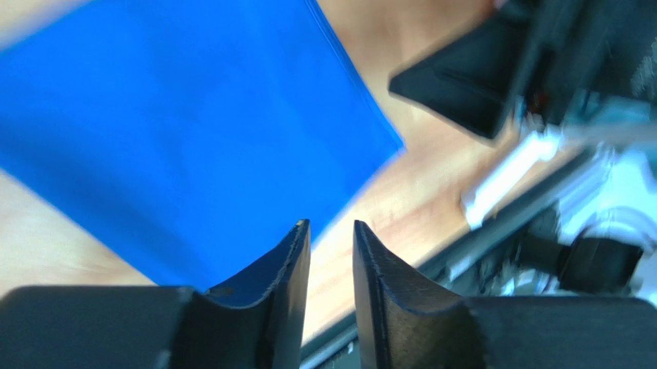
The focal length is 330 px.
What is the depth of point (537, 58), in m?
0.17
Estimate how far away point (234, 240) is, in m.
0.27
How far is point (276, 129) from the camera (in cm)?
27.7
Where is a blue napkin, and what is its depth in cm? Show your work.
Position in the image: (197, 131)
Endpoints: (54, 204), (339, 42)
Size in the image = √((339 − 54)² + (204 − 42)²) = 328 px
Physical size ≈ 24.5 cm
Distance = focal length × physical size / size in the image = 330 × 24.5 / 328 = 24.6 cm
